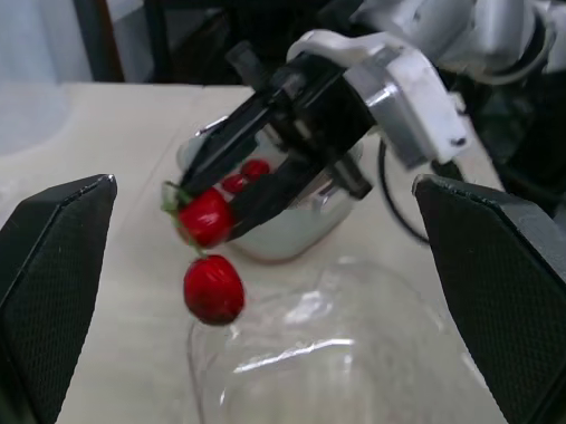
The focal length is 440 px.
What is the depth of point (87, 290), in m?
0.083
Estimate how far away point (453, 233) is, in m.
0.085
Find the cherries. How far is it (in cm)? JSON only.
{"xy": [205, 217], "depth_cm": 19.6}
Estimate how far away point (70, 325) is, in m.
0.074
